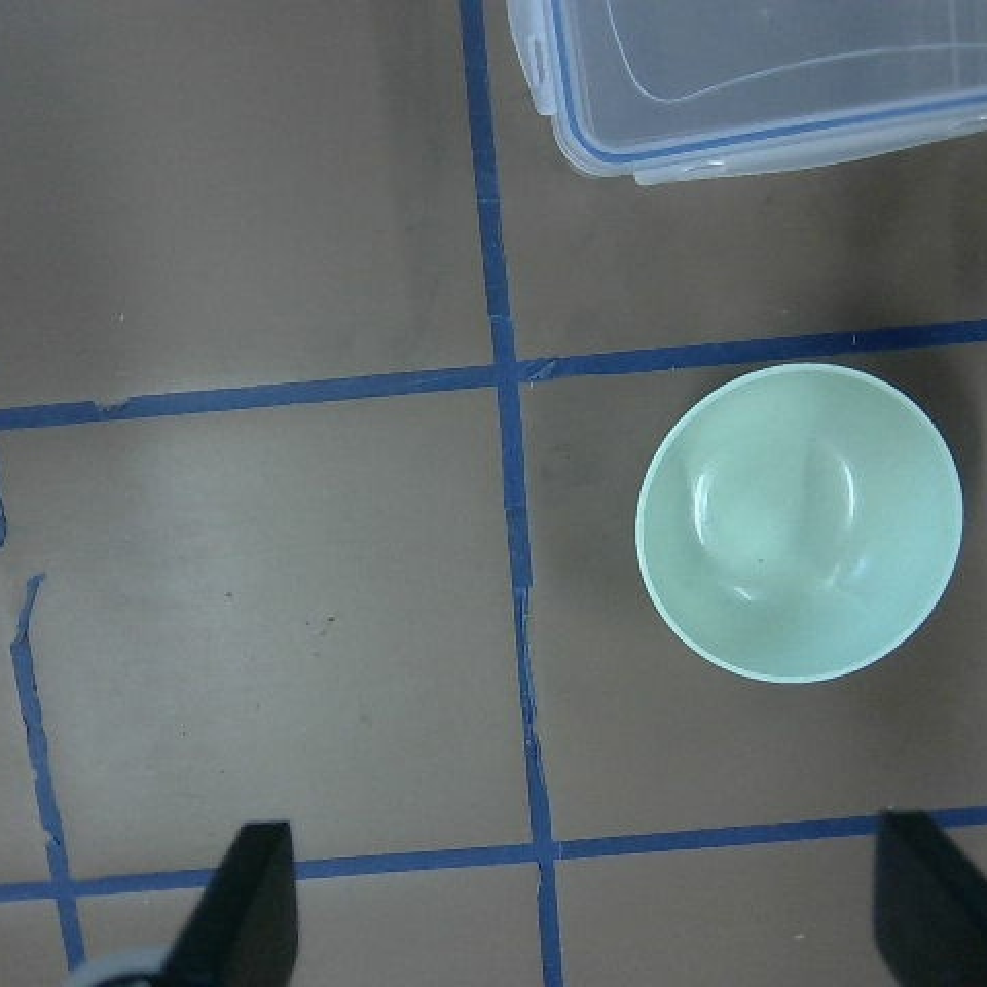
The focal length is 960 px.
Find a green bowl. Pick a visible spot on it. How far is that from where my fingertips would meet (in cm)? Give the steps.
Where the fingertips would meet: at (578, 837), depth: about 16.0 cm
Green bowl: at (798, 513), depth: about 44.8 cm
Ahead = object depth - fingertip depth = 44.8 - 16.0 = 28.8 cm
Right of the fingertips: about 12.4 cm
Down from the fingertips: about -4.9 cm
Total distance = sqrt(ahead^2 + right^2 + down^2) = sqrt(28.8^2 + 12.4^2 + (-4.9)^2) = 31.7 cm
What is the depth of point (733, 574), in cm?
45.3
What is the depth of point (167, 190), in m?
0.43
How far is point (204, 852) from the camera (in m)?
0.48
